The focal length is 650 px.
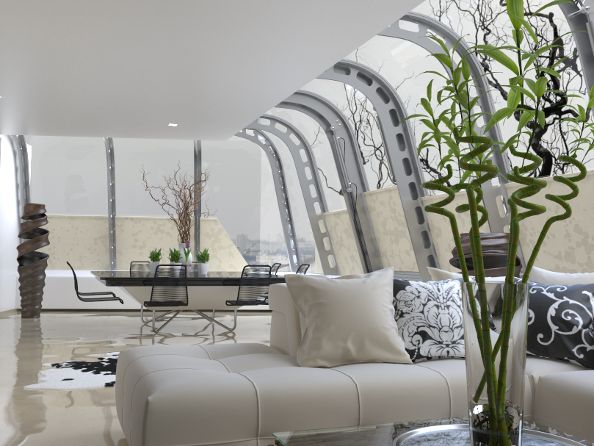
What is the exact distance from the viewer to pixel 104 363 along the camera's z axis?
603 centimetres

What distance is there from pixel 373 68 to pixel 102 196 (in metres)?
6.40

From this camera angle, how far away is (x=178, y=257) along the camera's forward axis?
349 inches

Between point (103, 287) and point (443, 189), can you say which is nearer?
point (443, 189)

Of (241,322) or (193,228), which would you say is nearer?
(241,322)

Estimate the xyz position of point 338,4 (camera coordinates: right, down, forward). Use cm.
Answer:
(31, -163, 485)

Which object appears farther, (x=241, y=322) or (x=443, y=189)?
(x=241, y=322)

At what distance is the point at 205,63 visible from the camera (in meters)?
6.39

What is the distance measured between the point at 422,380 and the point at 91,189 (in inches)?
390

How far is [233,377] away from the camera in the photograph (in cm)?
286

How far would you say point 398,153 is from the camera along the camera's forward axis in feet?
25.0

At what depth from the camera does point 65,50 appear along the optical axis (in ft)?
19.8

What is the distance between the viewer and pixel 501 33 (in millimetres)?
5684

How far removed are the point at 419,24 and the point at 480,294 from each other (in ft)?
15.2

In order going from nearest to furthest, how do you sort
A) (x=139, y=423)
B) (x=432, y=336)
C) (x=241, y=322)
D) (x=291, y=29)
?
1. (x=139, y=423)
2. (x=432, y=336)
3. (x=291, y=29)
4. (x=241, y=322)

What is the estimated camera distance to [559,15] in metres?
5.09

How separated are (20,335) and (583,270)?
21.3 feet

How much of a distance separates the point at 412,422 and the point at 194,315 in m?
9.08

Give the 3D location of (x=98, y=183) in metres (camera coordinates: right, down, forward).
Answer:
(-3.61, -0.72, 11.81)

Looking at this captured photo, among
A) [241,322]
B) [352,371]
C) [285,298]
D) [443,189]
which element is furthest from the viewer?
[241,322]

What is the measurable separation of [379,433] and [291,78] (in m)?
5.21

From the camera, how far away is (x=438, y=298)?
11.5ft

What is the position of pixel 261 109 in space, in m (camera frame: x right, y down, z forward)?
(-0.46, -1.46, 8.38)
